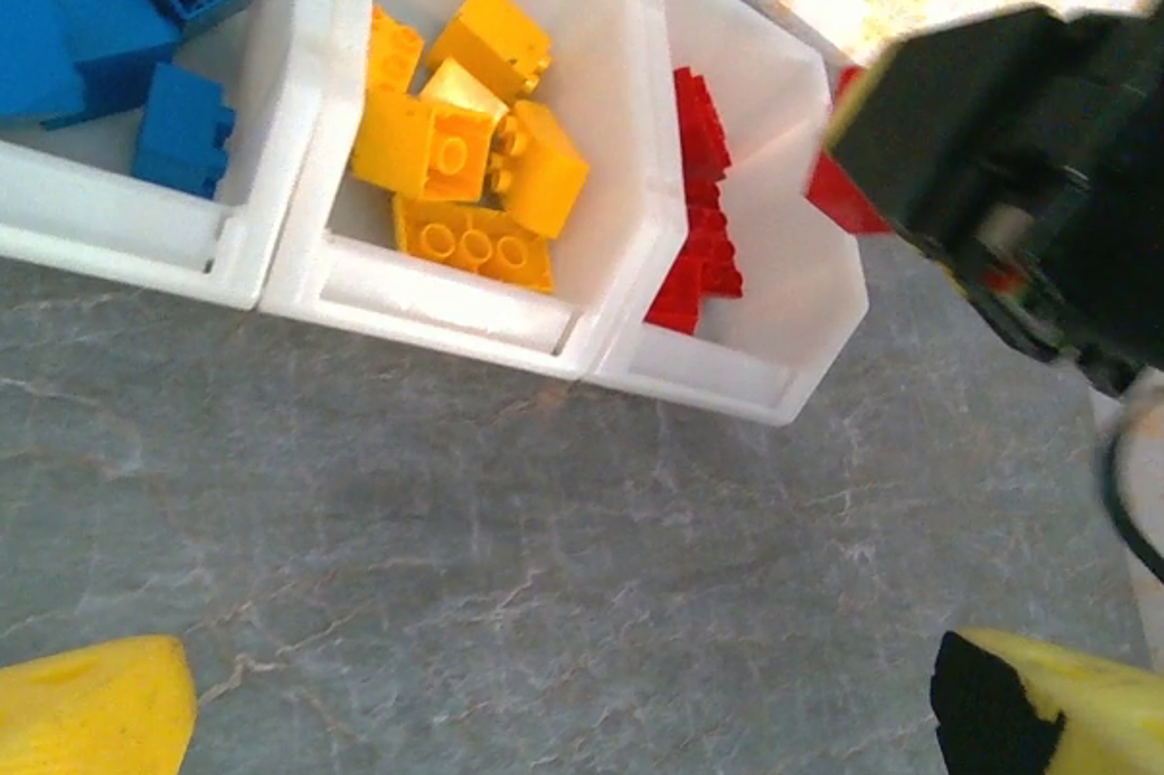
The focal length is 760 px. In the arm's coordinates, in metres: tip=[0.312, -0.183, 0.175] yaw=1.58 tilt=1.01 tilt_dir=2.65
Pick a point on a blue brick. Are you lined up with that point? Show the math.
Blue brick: at (6, 62)
Spot straight below the gripper: (220, 686)
Gap right in the picture ~ -0.086 m
Gap up in the picture ~ 0.145 m
Picture right, in the arm's axes = (cos(yaw), sin(yaw)) = (cos(1.58), sin(1.58)) = (-0.009, 1.000)
Picture up, in the arm's axes = (-sin(yaw), cos(yaw)) = (-1.000, -0.009)
Move = gap right * picture right + gap up * picture up = -0.086 * (-0.009, 1.000) + 0.145 * (-1.000, -0.009) = (-0.144, -0.087) m
Goal = tip + move = (0.312, -0.183) + (-0.144, -0.087) = (0.168, -0.270) m
Distance to move = sqrt((-0.144)**2 + (-0.087)**2) = 0.168 m
Lined up (within 0.02 m)? 0.168 >= 0.02, so no
